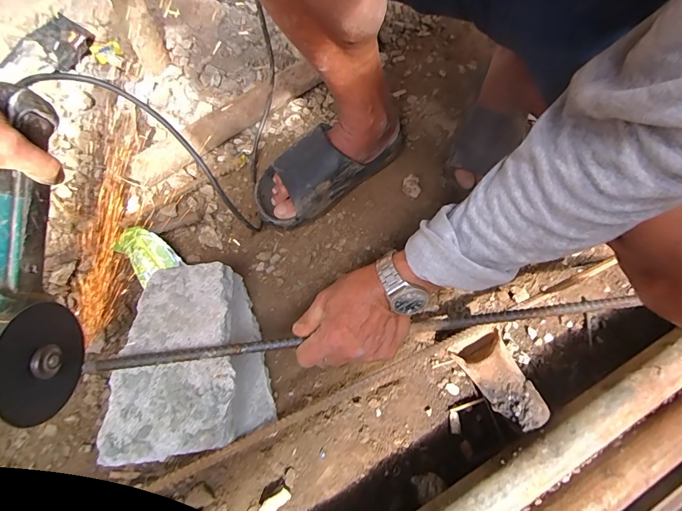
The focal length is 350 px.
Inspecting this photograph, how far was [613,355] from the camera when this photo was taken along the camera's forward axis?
46.3cm

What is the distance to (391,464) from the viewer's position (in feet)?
1.349

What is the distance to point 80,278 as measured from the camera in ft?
1.630

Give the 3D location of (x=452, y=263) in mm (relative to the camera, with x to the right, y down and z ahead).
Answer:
(92, 7, 292)

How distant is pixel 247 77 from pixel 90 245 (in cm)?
38.5

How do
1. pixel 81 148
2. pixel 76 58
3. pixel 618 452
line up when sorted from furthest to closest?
pixel 76 58 > pixel 81 148 > pixel 618 452

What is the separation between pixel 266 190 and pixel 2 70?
55.5cm

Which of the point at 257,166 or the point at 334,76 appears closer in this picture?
the point at 334,76

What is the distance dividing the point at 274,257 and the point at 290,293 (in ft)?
0.197

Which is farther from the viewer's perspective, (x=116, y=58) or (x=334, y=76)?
(x=116, y=58)

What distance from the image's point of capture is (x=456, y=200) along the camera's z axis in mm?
534

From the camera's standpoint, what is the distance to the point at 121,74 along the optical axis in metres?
0.635

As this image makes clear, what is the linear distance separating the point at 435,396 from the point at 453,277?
0.697ft

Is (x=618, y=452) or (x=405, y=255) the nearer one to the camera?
(x=405, y=255)

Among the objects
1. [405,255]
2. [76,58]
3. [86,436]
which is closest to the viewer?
[405,255]

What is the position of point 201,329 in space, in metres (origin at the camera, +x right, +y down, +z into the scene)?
(-0.151, 0.080, 0.379)

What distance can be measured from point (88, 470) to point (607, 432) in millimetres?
583

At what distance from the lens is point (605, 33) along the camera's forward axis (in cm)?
29.7

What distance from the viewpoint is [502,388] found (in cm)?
39.9

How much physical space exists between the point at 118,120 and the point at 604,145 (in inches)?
26.91

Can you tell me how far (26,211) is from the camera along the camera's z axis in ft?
0.998

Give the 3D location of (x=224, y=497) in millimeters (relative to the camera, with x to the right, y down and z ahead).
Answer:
(-131, 273, 396)

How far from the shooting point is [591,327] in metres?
0.476
